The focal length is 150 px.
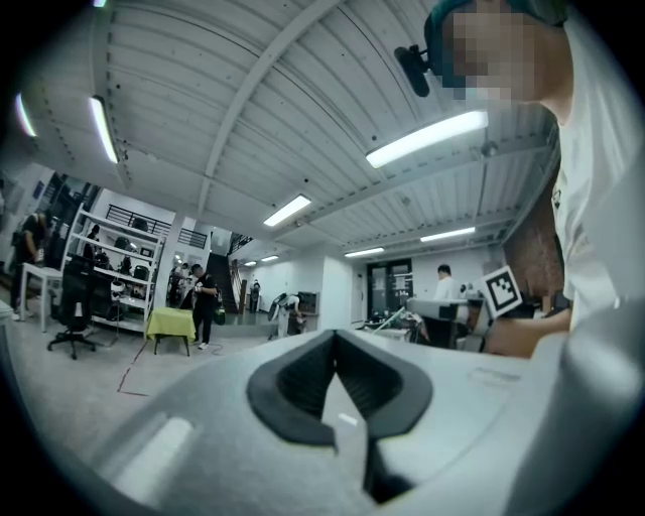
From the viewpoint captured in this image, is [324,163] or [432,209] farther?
[432,209]

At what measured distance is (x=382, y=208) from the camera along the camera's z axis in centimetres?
297.4

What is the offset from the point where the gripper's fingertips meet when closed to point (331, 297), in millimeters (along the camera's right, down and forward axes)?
(124, 1223, 4513)

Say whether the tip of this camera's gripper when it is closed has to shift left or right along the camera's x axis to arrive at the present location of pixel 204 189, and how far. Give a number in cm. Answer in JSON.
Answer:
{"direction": "left", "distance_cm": 227.2}

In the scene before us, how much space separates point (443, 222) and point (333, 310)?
3.977 metres

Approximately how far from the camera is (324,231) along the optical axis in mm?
4160

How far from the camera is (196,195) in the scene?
2.606 m

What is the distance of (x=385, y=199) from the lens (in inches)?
105.84

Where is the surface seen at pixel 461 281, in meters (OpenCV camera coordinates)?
(4.351, 0.807, 3.956)

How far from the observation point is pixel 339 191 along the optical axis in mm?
2605

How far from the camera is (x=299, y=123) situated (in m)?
1.411

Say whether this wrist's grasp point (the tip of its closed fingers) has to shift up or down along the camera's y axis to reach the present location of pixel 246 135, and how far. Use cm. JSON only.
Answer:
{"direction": "up", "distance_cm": 160.9}

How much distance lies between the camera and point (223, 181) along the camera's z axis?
2275mm

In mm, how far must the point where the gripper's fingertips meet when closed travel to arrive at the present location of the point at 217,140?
2280

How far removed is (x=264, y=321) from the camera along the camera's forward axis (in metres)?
4.134

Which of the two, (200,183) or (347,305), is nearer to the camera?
(200,183)

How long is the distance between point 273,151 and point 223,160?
2.848 ft

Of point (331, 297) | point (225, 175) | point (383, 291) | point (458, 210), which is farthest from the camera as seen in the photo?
point (383, 291)

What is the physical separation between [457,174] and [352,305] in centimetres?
480.6

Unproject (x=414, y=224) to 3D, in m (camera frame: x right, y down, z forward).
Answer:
(2.195, -0.818, 3.451)

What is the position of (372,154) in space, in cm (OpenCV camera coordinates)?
(47.5, -106.9, 137.7)

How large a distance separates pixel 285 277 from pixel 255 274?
84.65 inches

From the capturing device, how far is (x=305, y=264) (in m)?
5.063

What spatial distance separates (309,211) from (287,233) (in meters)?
1.010

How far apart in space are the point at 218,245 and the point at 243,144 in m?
7.142

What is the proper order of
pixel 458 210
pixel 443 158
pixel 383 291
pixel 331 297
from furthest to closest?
pixel 383 291
pixel 331 297
pixel 458 210
pixel 443 158
